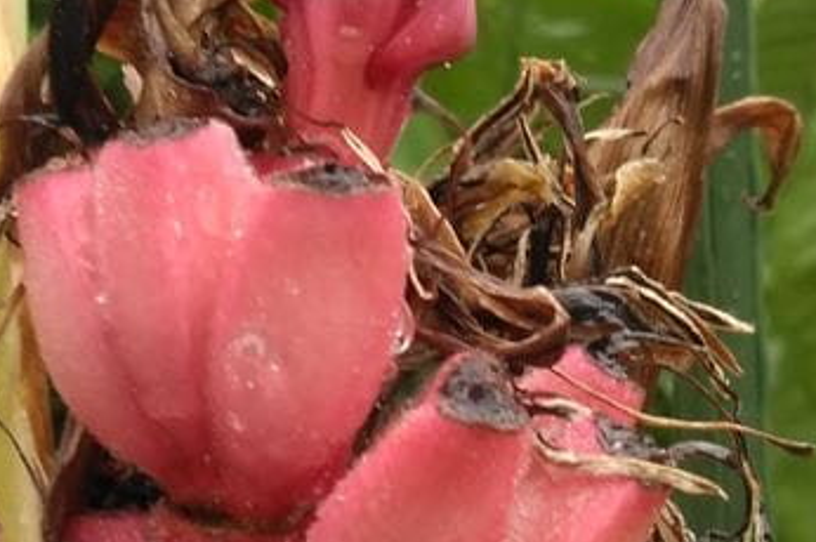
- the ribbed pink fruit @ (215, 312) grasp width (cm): 3
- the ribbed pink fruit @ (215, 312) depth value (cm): 18
